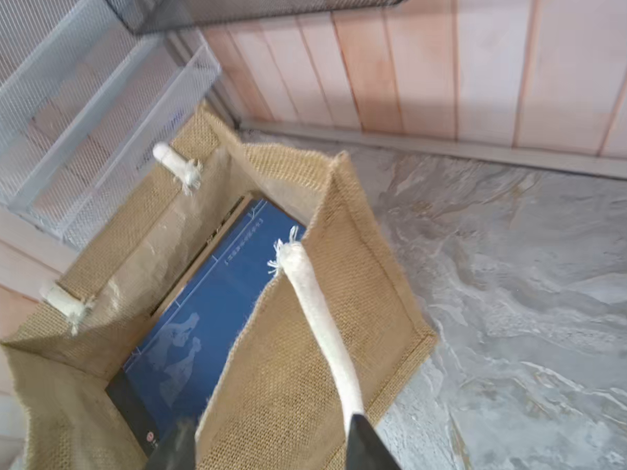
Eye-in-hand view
### How far must I translate sideways so my jaws align with the navy book near (162, 386)?
[1] right by 3.6 in
[2] left by 3.6 in
[2]

### Tell me whether the jaws would still fall short of the bag near (270, 461) once pushed 1.8 in along their axis.
[1] No
[2] Yes
[2]

### Project the fingertip-to-navy book near (162, 386) vector onto the approach axis: how long is it?
[1] 1.2 in
[2] 0.5 in
[3] 2.5 in
[4] 5.5 in
[4]

### What translation, sideways and vertical only, points the jaws at the bag near (270, 461)?
[1] left by 0.1 in, up by 5.3 in
[2] left by 0.1 in, down by 5.3 in
[2]

